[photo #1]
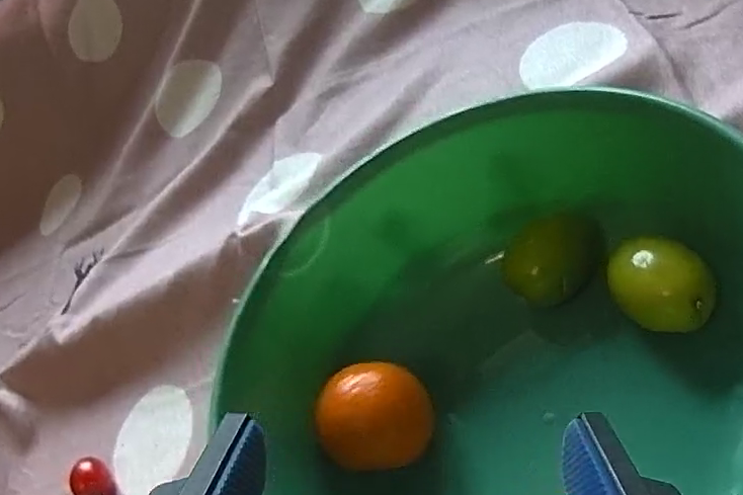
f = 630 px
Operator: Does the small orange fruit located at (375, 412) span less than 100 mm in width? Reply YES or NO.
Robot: YES
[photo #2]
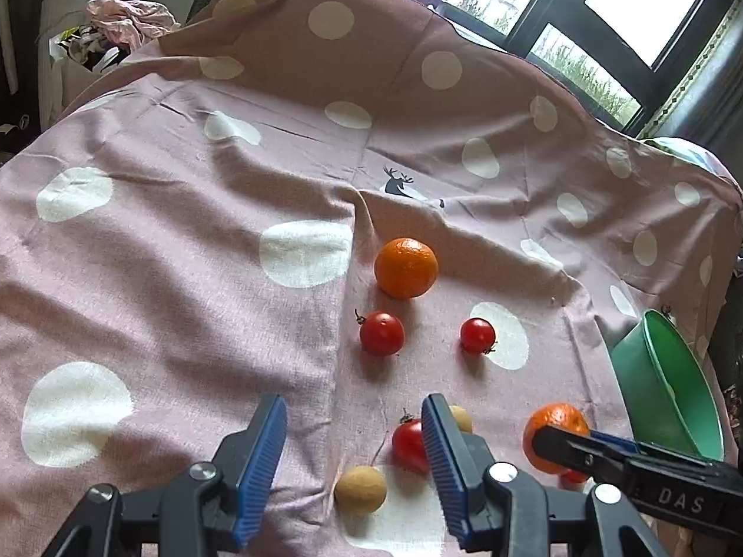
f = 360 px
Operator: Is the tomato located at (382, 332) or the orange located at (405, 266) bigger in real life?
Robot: the orange
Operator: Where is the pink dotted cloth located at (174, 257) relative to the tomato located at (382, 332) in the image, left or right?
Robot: left
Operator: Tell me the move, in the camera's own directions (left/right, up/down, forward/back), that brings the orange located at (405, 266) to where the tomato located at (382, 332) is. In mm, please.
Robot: left by 18 mm, down by 46 mm, back by 26 mm
